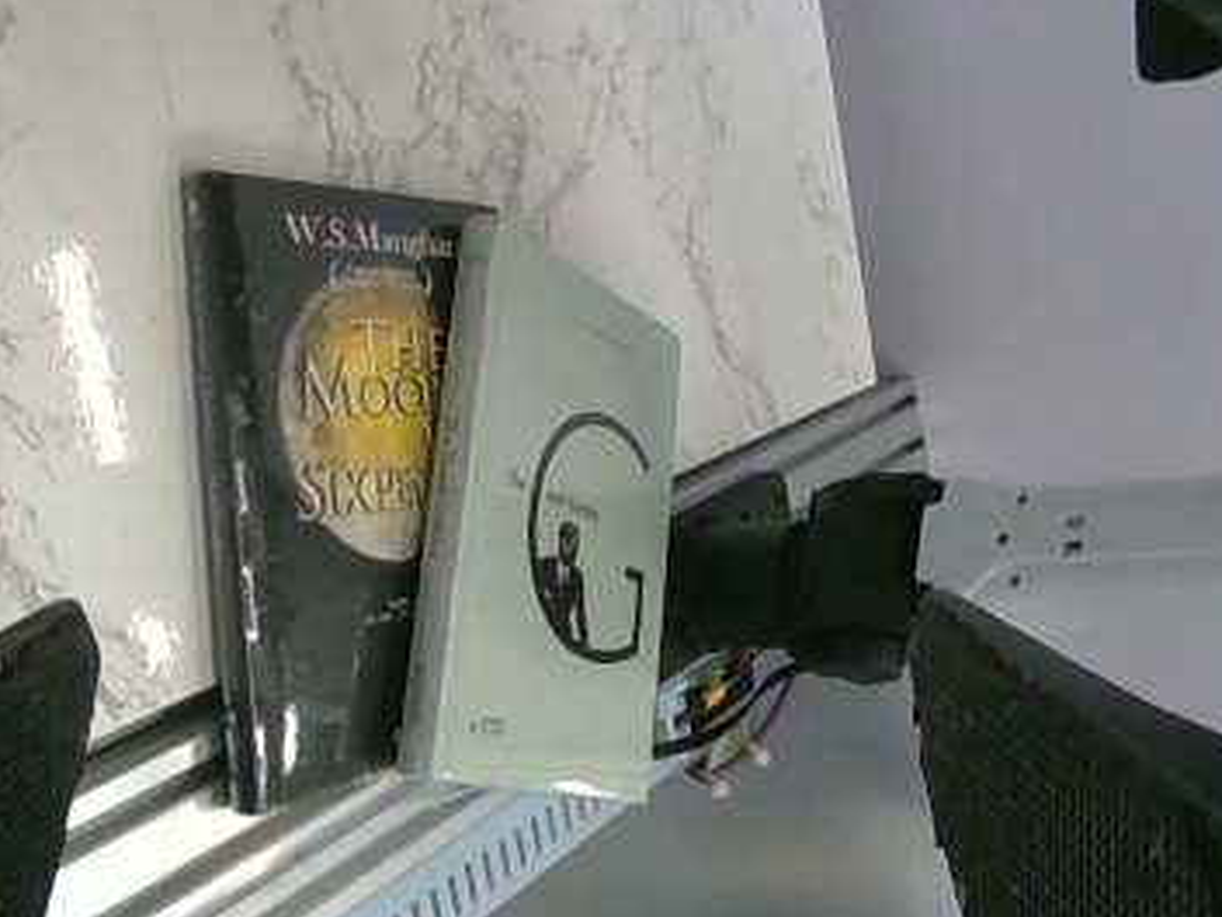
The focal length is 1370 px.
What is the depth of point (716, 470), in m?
0.722
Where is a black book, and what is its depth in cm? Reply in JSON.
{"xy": [317, 286], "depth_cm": 48.6}
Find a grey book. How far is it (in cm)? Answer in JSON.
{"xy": [532, 689], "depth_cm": 53.2}
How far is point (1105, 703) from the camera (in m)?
0.106
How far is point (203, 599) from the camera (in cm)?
46.5
